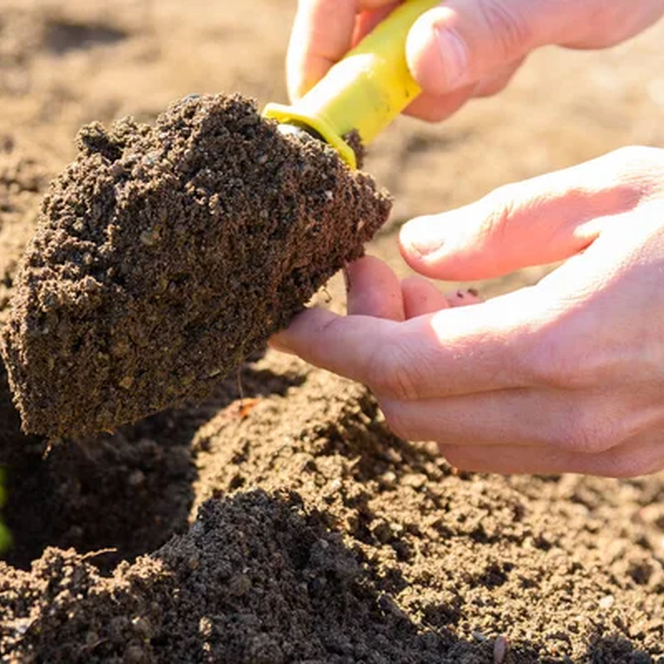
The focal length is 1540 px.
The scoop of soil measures 3 in across.
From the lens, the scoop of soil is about 19 in away.
